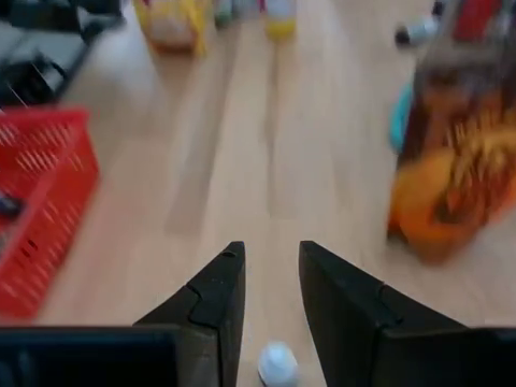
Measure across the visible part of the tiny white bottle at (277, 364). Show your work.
Physical span ≈ 1.7 cm
Edges: (258, 364), (297, 364)
Apparent span = 297 − 258 = 39 px
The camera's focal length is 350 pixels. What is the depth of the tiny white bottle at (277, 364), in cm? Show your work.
Depth = focal length × physical span ÷ apparent span = 350 × 1.7 ÷ 39 = 15.3 cm
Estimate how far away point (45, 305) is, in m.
0.22
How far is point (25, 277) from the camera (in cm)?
20.1
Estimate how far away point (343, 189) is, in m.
0.25
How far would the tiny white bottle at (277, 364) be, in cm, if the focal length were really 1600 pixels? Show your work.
Depth = focal length × physical span ÷ apparent span = 1600 × 1.7 ÷ 39 = 69.7 cm
